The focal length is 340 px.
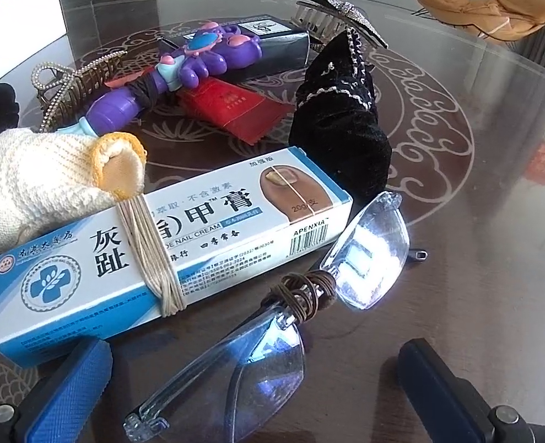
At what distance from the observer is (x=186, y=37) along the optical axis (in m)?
0.21

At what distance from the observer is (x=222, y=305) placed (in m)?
0.12

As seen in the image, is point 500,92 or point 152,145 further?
point 500,92

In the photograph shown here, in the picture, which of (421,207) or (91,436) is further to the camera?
(421,207)

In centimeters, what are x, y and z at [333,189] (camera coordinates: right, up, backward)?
(2.3, 1.2, -13.0)

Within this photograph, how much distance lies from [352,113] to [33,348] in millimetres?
158

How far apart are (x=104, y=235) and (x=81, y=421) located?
63 mm

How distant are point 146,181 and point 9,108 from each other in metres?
0.14

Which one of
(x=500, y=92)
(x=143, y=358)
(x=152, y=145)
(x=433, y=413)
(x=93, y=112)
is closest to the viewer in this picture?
(x=433, y=413)

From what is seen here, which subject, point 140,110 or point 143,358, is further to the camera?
point 140,110

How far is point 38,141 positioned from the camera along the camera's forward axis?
0.424ft

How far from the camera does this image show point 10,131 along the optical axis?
12.4 cm

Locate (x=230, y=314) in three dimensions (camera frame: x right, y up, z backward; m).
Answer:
(-0.015, -0.034, -0.120)

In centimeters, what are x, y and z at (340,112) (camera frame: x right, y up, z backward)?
(3.1, 4.9, -14.5)

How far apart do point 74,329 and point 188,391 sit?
0.145ft

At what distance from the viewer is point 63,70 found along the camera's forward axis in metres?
0.20

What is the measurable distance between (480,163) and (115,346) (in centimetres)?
22.7

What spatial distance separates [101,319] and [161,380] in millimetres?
29

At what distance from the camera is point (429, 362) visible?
8.9 cm

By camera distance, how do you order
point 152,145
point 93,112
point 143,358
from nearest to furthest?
point 143,358, point 93,112, point 152,145

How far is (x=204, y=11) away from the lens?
0.37 metres

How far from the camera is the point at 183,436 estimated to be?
0.08 m

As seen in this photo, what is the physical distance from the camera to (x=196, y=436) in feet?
0.27
